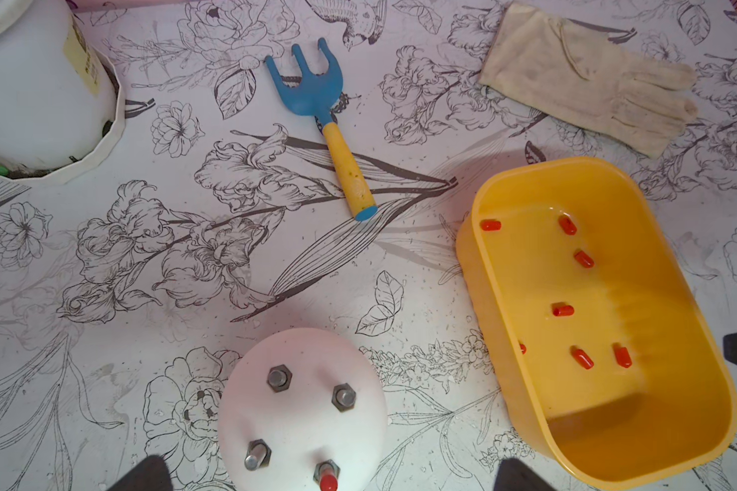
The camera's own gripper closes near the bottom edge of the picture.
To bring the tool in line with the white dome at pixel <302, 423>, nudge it left.
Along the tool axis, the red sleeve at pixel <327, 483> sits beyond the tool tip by 4.5 centimeters.
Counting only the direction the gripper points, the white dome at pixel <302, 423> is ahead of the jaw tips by 7.2 centimeters.
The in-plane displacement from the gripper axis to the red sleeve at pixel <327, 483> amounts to 0.3 centimeters left and 6.9 centimeters down.
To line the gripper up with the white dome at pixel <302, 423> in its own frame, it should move 1.8 centimeters left and 5.9 centimeters down.
